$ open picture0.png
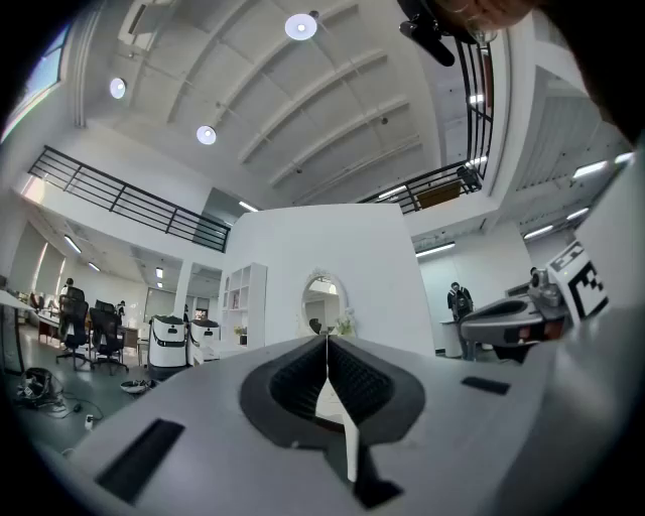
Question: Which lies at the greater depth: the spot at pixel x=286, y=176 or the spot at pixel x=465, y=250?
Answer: spot at pixel x=286, y=176

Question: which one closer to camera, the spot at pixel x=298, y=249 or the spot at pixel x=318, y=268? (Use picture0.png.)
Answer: spot at pixel x=318, y=268

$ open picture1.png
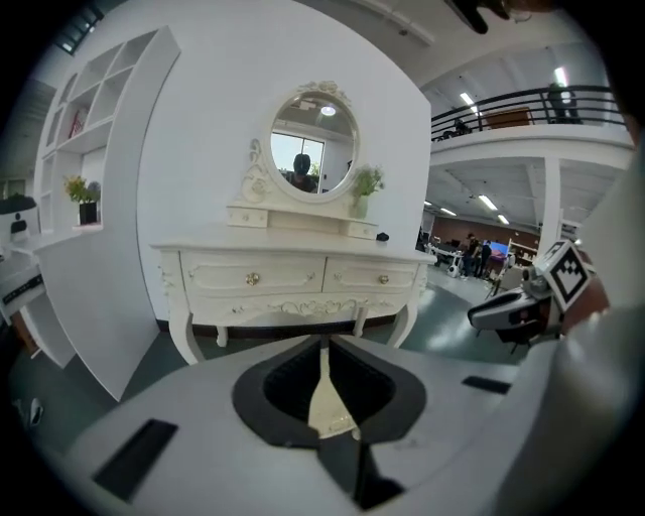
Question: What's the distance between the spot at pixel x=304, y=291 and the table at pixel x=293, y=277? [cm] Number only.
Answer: 6

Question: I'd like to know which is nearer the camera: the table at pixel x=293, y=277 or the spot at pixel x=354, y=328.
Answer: table at pixel x=293, y=277

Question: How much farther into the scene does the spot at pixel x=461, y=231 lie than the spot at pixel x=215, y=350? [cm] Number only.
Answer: 426

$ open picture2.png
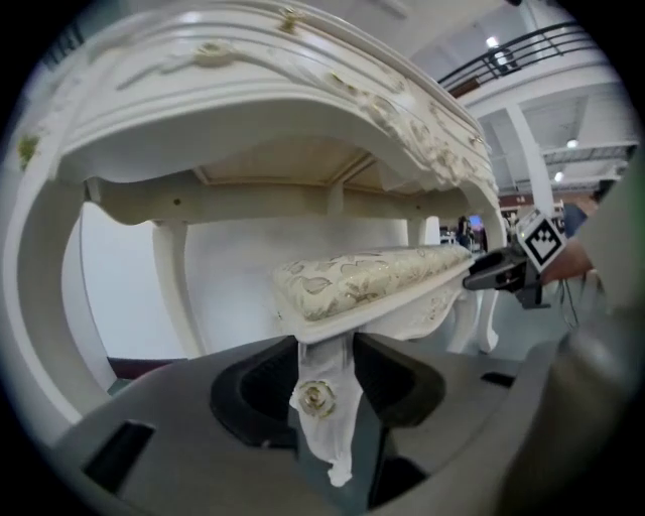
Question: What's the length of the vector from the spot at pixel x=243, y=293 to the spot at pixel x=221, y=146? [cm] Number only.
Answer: 46

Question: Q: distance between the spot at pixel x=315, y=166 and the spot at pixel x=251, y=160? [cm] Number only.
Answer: 14

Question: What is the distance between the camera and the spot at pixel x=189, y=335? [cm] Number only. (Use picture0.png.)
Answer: 201

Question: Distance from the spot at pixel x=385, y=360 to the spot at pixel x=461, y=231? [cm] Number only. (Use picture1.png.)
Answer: 761

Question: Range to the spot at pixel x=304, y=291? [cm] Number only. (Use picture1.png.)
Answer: 44

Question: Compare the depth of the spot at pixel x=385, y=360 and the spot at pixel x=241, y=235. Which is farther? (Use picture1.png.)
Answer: spot at pixel x=241, y=235

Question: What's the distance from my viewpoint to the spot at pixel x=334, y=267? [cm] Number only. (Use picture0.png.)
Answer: 144

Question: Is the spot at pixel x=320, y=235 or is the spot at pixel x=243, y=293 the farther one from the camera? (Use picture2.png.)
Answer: spot at pixel x=320, y=235

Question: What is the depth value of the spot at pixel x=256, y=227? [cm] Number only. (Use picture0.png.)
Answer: 281

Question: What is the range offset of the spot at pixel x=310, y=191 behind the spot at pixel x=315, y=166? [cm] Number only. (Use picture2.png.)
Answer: 11

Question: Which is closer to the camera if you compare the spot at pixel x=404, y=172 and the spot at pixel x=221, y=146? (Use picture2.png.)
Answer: spot at pixel x=221, y=146

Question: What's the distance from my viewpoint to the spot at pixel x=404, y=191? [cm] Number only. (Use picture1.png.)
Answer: 91

